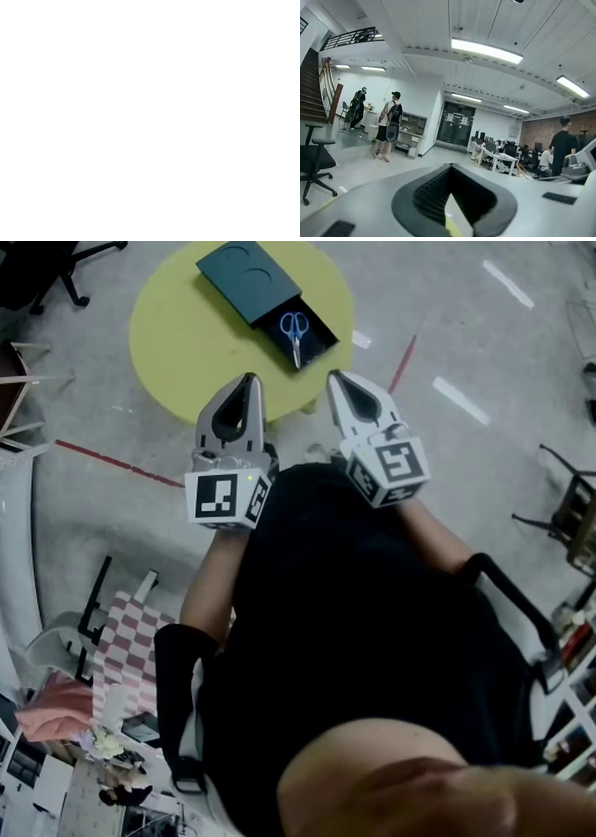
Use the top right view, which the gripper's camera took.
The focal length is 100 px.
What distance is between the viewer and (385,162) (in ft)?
6.647

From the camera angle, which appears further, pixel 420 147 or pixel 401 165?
pixel 420 147

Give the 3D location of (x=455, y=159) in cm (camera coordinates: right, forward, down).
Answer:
(25.9, 361.5, 151.3)

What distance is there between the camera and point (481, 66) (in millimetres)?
2045

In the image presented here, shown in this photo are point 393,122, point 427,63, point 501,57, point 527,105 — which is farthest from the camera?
point 527,105

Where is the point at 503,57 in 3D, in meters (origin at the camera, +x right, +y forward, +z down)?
(0.851, 1.330, -0.944)

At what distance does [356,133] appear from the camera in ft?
7.613

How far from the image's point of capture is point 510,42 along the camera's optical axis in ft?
4.500

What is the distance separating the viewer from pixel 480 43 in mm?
1236

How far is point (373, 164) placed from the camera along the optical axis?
68.60 inches

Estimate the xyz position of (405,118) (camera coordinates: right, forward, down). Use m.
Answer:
(-1.336, 3.144, -0.006)

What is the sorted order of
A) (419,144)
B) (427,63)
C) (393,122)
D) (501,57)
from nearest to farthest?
1. (501,57)
2. (393,122)
3. (427,63)
4. (419,144)

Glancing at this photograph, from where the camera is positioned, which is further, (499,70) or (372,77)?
(372,77)

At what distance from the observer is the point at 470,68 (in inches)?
99.71

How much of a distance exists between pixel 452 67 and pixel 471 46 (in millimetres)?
1437

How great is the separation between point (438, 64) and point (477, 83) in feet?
4.793

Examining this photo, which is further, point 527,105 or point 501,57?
point 527,105

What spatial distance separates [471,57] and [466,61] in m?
0.434

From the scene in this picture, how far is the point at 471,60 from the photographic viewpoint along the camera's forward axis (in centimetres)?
174.6

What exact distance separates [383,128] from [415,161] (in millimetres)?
1223

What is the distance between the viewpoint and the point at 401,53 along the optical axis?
2.098 m

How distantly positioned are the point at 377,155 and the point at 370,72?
338.1 cm

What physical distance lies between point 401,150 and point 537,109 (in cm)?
573.4
